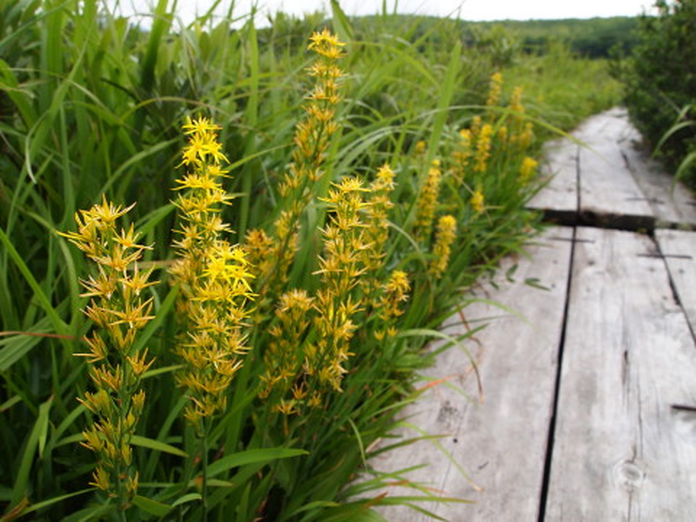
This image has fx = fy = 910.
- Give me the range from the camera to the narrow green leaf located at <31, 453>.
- Somewhere near 31.7 centimetres.
